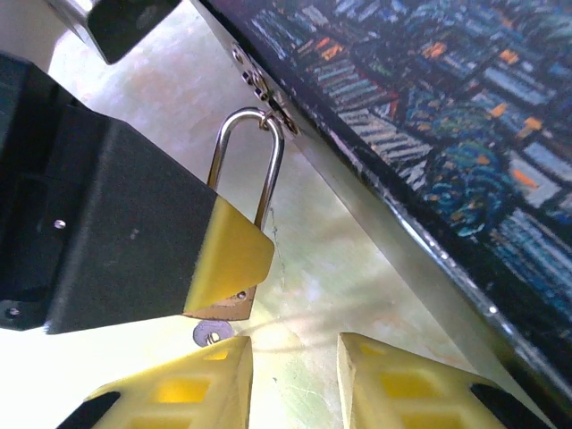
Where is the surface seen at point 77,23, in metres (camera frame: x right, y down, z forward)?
(-0.064, -0.058, 0.105)

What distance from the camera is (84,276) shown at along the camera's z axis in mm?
90

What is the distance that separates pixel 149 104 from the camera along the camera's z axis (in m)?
0.264

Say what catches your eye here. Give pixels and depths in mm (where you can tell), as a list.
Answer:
- painted tin (429, 116)
- key (210, 332): 158 mm

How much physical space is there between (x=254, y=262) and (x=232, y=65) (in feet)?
0.574

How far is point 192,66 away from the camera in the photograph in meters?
0.263

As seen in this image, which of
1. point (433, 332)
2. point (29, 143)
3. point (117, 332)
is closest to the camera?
point (29, 143)

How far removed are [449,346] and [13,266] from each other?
0.134 meters

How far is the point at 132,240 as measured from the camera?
9.3 cm

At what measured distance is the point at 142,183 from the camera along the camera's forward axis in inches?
3.65

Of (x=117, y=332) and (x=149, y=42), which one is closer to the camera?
(x=117, y=332)

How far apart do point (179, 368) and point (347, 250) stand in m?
0.093

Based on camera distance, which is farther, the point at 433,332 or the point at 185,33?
the point at 185,33

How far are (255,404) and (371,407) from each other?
9.3 cm

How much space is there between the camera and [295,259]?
158 millimetres

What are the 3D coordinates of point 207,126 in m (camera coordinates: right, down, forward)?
(-0.052, -0.057, 0.224)

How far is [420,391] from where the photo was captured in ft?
0.235

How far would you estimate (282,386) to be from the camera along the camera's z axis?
0.445 ft
